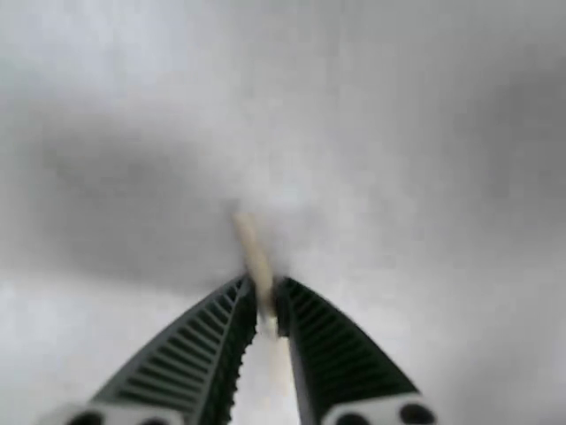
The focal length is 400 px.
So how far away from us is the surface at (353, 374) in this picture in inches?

3.7 in.

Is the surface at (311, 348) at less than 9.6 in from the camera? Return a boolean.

True

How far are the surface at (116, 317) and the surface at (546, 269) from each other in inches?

5.5 in.

